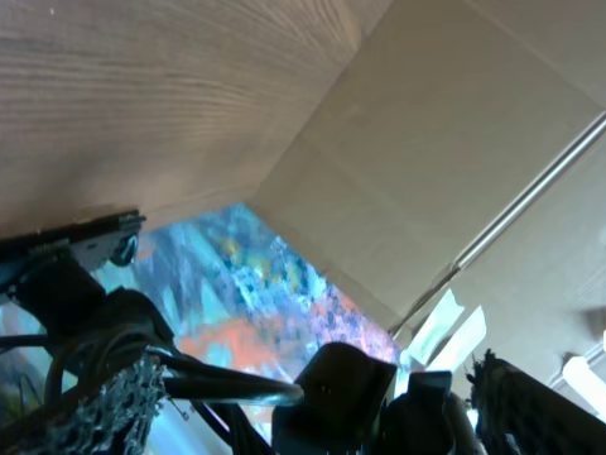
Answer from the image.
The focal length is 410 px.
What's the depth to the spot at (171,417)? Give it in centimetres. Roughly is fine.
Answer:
approx. 39 cm
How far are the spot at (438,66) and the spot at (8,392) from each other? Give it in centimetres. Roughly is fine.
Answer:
approx. 158 cm
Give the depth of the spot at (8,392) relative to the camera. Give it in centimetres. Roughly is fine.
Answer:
approx. 135 cm
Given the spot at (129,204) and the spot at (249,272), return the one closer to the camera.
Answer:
the spot at (129,204)
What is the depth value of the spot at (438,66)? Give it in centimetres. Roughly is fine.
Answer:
approx. 75 cm
